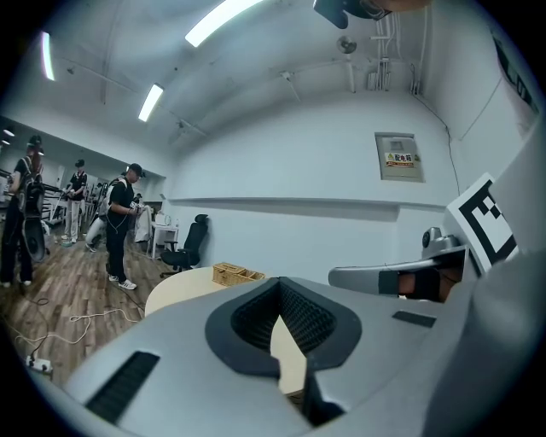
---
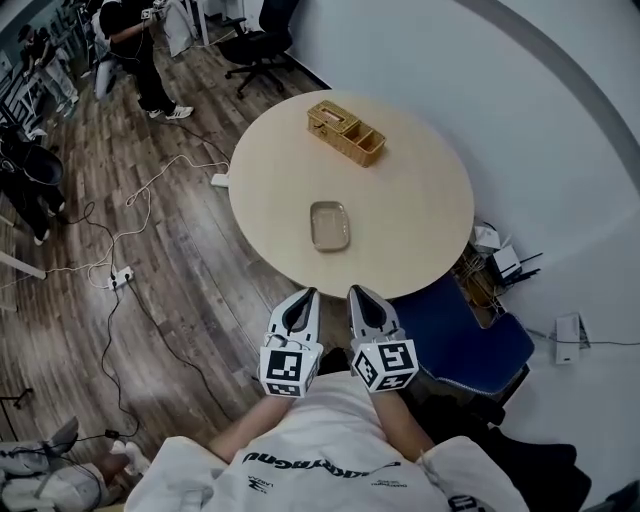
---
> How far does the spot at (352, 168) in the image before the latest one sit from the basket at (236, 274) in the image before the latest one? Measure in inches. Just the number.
52.2
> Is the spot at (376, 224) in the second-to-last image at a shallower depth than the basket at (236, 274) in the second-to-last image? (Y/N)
N
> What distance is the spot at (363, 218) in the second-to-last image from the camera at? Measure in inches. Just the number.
44.2
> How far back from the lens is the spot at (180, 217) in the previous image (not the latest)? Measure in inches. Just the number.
103.7
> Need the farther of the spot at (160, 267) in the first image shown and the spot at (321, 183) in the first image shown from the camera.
spot at (160, 267) in the first image shown
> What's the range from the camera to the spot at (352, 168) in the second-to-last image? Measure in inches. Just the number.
43.2
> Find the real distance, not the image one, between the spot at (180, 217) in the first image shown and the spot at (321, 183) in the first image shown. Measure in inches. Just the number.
119.5
